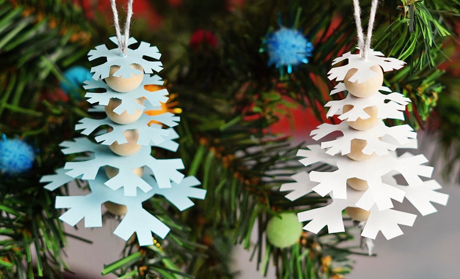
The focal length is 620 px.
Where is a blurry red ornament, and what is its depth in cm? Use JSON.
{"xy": [203, 40], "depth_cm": 43.6}
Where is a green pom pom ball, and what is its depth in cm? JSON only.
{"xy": [284, 230], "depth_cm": 34.7}
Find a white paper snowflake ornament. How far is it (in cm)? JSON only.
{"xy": [364, 159], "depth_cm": 31.0}
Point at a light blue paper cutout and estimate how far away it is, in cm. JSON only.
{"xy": [105, 156], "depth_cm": 32.3}
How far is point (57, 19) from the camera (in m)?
0.426
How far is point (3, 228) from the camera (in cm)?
33.4
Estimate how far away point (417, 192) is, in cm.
32.0
